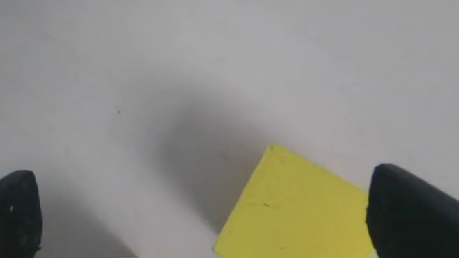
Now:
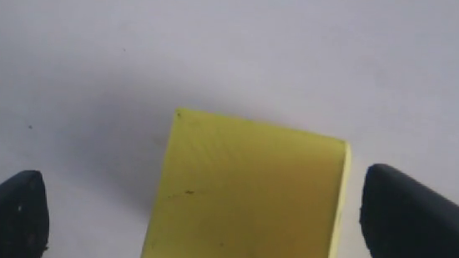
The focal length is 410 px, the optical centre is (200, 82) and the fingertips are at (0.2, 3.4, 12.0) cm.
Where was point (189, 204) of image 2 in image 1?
[264, 213]
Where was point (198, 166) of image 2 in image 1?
[277, 189]
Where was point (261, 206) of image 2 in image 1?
[318, 229]
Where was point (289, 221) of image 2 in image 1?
[335, 244]
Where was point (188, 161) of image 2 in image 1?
[270, 183]
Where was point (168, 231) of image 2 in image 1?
[243, 227]
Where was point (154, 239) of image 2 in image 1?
[231, 229]
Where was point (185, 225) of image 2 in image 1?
[258, 226]
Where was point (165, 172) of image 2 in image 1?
[250, 186]
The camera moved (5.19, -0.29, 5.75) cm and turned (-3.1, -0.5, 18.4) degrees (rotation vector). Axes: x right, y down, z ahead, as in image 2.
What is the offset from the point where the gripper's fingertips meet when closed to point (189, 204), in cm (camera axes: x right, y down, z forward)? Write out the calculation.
In image 1: (264, 213)
Lens distortion: small
Without the rotation = (264, 213) rotated by (3.1, 0.5, -18.4) degrees = (301, 163)
Shift in x = 301 - 189 = 112 px
Pixels from centre = 301 - 200 = 101 px
Depth = (focal length * move right - pixels from centre * move ahead) / shift = (410 * 5.19 - 101 * 5.75) / 112 = (2127.9 - 580.75) / 112 = 1547.15 / 112 = 13.8 cm
Right of the camera = (x - centre x) * depth / focal length = (189 - 200) * 13.8 / 410 = -0.4 cm
Down from the camera = (y - centre y) * depth / focal length = (204 - 82) * 13.8 / 410 = 4.1 cm
From the fingertips = (right, down, depth) - fingertips = (-0.4, 4.1, 13.8) - (0.2, 3.4, 12.0) = (-0.6, 0.7, 1.8) cm
Between the fingers? maybe
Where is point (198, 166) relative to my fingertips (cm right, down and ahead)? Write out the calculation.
In image 1: (277, 189)
Lens distortion: small
Without the rotation = (277, 189) rotated by (3.1, 0.5, -18.4) degrees = (306, 136)
Shift in x = 306 - 198 = 108 px
Pixels from centre = 306 - 200 = 106 px
Depth = (focal length * move right - pixels from centre * move ahead) / shift = (410 * 5.19 - 106 * 5.75) / 108 = (2127.9 - 609.5) / 108 = 1518.4 / 108 = 14.1 cm
Right of the camera = (x - centre x) * depth / focal length = (198 - 200) * 14.1 / 410 = -0.1 cm
Down from the camera = (y - centre y) * depth / focal length = (166 - 82) * 14.1 / 410 = 2.9 cm
From the fingertips = (right, down, depth) - fingertips = (-0.1, 2.9, 14.1) - (0.2, 3.4, 12.0) = (-0.3, -0.5, 2.1) cm
Between the fingers? no
